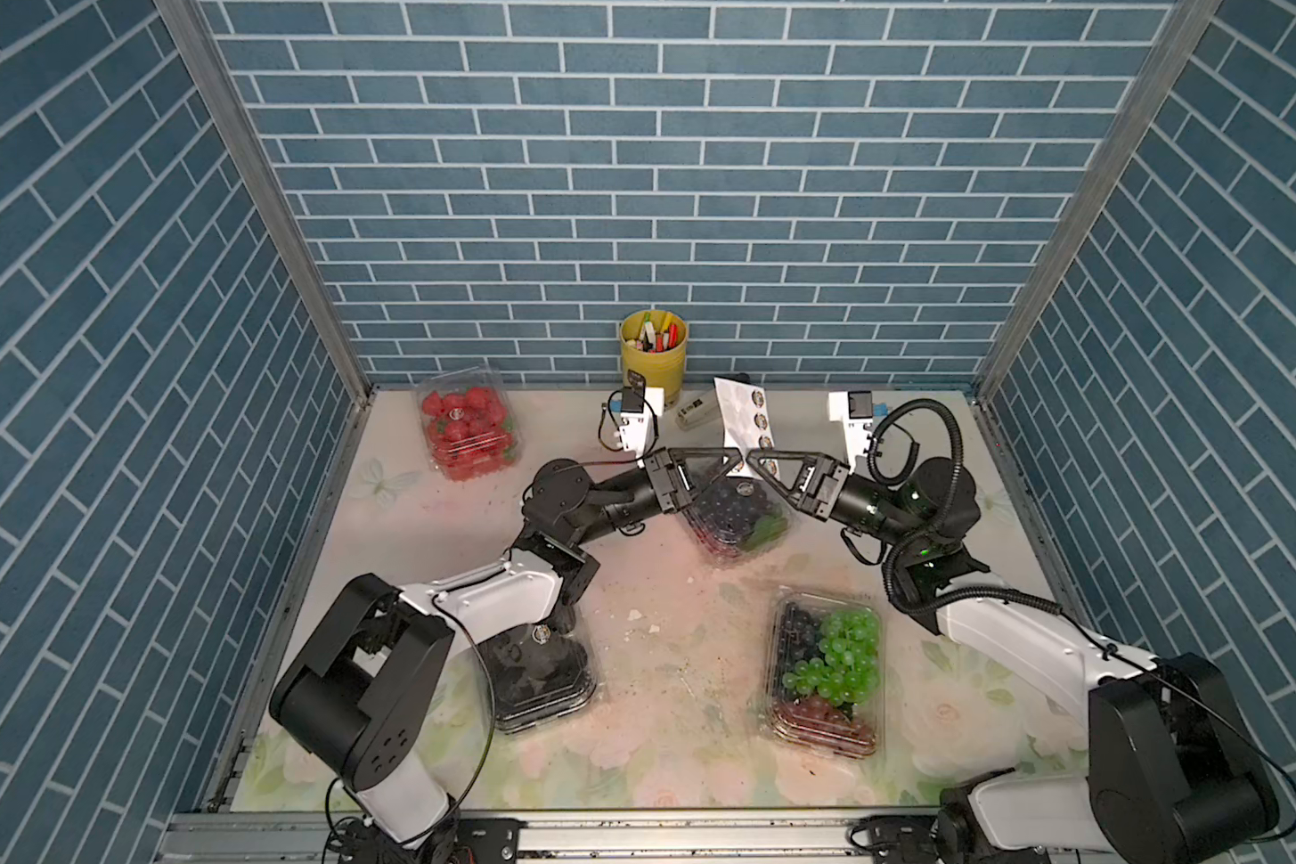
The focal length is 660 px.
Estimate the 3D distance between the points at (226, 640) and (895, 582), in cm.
85.0
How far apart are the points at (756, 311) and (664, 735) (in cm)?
69.6
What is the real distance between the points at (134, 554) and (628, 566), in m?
0.604
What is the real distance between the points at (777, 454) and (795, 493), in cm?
4.8
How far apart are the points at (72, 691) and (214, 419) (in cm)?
34.8
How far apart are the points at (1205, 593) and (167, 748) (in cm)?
124.4
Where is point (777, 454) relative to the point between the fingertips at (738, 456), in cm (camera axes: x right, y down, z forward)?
4.1, -0.2, -0.6
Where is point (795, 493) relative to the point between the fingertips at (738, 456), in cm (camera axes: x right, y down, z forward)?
5.6, 3.9, -2.6
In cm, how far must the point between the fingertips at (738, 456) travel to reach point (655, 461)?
10.1
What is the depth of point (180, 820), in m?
0.781
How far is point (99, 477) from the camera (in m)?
0.673
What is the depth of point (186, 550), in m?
0.798
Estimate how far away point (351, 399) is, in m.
1.251
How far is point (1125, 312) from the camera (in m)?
0.913
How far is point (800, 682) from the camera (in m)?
0.822
